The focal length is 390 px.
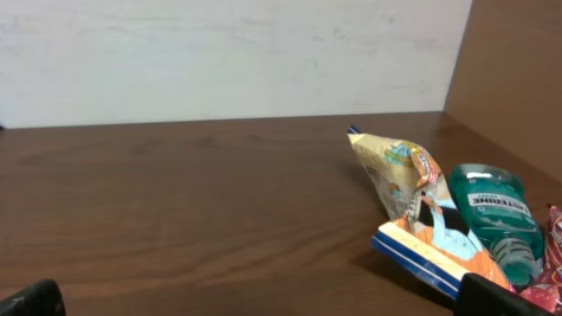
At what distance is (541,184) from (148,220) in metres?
0.50

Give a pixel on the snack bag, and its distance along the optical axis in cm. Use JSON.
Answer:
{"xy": [405, 175], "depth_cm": 36.9}

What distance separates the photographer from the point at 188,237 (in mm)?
361

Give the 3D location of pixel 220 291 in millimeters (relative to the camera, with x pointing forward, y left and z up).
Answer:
(308, 50, -110)

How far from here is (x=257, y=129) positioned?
589 mm

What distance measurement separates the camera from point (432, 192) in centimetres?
31.2

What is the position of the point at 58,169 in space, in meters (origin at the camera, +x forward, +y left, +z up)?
(0.442, 0.268, -0.014)

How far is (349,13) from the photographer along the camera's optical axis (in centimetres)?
59.1

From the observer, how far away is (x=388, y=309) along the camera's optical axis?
0.31m

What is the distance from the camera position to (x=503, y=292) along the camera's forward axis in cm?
8.4

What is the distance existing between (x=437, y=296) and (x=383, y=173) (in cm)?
12.6

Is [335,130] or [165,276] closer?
[165,276]

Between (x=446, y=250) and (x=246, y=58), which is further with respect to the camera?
(x=246, y=58)

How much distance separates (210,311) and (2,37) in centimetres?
44.8

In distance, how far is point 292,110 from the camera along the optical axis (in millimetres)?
639

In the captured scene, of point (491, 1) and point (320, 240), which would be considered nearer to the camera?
point (320, 240)

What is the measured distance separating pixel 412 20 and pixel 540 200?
12.63 inches

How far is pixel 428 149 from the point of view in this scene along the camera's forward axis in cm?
58.0
